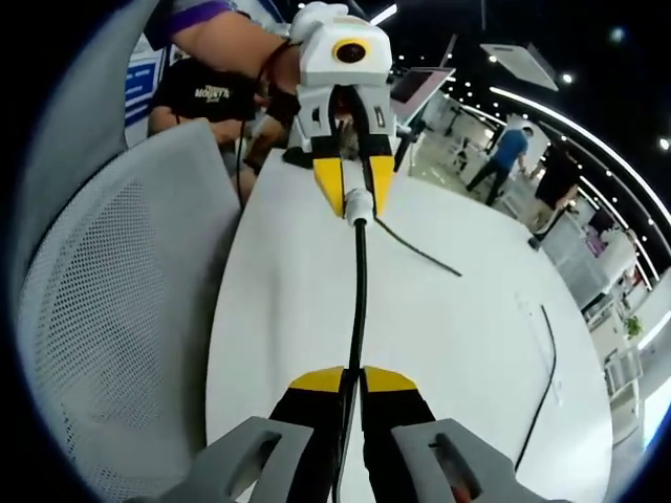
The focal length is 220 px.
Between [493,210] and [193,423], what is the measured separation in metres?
1.097

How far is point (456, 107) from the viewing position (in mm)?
4006

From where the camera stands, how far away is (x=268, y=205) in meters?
0.356

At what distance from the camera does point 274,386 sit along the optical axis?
17.8 centimetres

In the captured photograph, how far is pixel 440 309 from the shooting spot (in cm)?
30.8

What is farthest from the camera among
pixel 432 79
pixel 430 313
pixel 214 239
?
pixel 432 79

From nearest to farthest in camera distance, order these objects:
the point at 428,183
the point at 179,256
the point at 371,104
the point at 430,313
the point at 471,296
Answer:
1. the point at 371,104
2. the point at 179,256
3. the point at 430,313
4. the point at 471,296
5. the point at 428,183

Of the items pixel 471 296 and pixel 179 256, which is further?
pixel 471 296

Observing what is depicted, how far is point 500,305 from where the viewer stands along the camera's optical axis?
1.184ft

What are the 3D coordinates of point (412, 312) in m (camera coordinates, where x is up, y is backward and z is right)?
(-0.071, -0.289, 0.093)

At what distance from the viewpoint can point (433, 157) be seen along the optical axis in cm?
411.4

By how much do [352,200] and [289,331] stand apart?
151 mm

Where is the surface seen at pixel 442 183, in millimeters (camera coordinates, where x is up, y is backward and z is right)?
(1221, -3121, 1550)

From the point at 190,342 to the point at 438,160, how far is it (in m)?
4.953

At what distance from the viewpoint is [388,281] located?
0.316 metres

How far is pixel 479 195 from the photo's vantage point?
3192 mm

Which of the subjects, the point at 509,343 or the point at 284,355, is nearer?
the point at 284,355

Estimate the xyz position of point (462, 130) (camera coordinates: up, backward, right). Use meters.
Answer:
(3.157, -4.128, 2.847)

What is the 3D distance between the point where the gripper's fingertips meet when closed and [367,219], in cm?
9.2

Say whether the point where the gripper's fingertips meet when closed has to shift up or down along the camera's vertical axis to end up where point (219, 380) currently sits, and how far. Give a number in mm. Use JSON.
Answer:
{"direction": "down", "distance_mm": 50}

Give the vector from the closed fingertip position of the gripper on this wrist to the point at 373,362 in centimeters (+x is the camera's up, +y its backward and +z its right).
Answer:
(-4.9, -10.0, 2.8)

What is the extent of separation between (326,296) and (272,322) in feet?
0.247

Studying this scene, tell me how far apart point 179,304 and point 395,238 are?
0.339 meters

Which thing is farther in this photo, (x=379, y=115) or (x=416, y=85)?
(x=416, y=85)

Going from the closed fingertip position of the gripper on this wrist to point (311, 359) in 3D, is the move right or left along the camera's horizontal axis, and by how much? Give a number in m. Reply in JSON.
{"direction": "left", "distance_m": 0.037}

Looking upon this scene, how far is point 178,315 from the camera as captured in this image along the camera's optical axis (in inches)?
7.11

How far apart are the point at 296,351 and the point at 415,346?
0.476 feet
